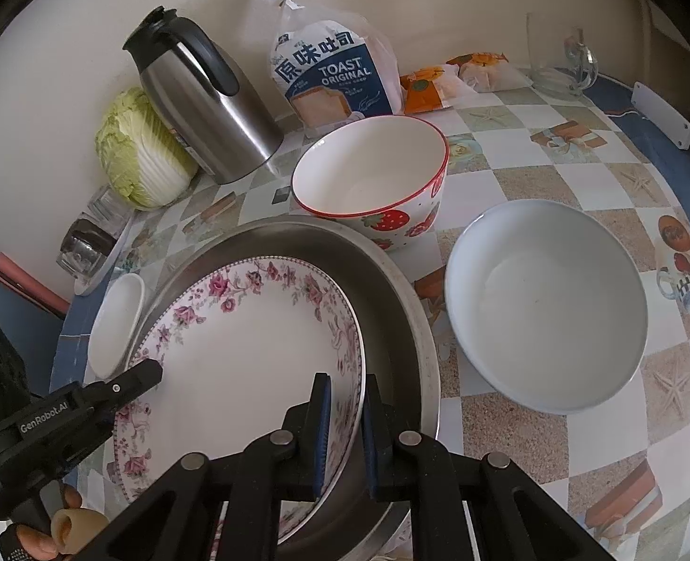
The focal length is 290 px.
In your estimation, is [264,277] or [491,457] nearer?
[491,457]

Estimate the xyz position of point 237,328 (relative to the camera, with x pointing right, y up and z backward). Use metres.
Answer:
(-0.069, -0.030, -0.174)

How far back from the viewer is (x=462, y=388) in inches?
5.96

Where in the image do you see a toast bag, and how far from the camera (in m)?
(330, 76), 0.257 m

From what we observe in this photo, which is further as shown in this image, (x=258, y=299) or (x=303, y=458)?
(x=258, y=299)

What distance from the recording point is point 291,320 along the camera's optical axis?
16.0 centimetres

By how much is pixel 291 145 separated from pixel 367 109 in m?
0.118

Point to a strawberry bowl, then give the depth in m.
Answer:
(368, 175), 0.245 m

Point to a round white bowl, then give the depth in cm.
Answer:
(547, 313), 13.9 cm

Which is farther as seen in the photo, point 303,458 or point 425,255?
point 425,255

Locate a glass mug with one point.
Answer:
[561,62]

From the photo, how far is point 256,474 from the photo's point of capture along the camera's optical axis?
5.7 cm

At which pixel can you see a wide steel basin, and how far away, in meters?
(396, 313), 0.126 meters

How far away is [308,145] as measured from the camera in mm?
341

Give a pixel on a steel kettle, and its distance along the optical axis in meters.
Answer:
(204,99), 0.271 meters

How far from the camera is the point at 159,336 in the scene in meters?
0.176

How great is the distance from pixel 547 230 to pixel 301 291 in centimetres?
14.8

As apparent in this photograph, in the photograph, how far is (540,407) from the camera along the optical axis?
0.284ft

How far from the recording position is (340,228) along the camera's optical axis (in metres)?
0.163

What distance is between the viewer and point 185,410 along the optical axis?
164mm

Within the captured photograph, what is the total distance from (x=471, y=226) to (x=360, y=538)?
15.3 cm

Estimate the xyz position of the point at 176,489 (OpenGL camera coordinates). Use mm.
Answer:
(-42, -50, -48)

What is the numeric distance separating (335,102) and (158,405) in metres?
0.344
